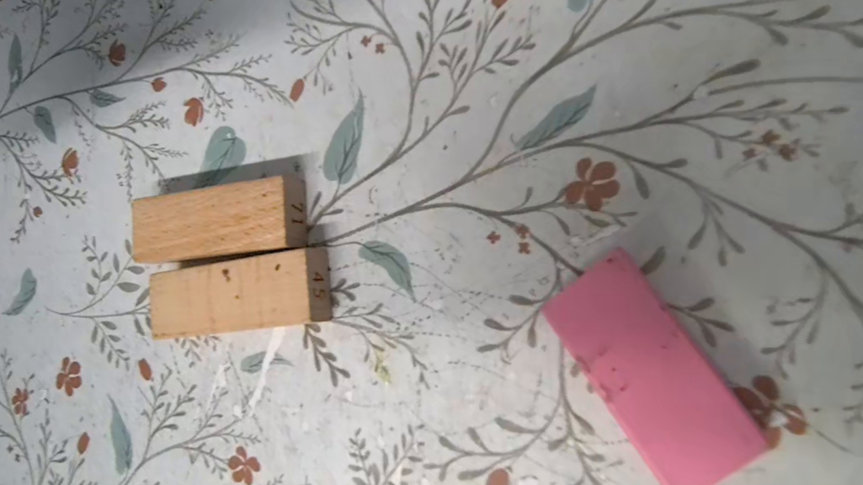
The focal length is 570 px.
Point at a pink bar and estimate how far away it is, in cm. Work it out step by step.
Pixel: (651, 370)
Opposite edges: (609, 411), (696, 345)
Size in pixels = √((696 - 609)² + (411 - 345)²) = 109 px
Real size ≈ 2.8 cm
Depth = focal length × real size / size in pixels = 570 × 2.8 / 109 = 14.6 cm
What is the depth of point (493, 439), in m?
0.184
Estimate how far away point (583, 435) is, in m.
0.174
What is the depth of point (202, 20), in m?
0.241
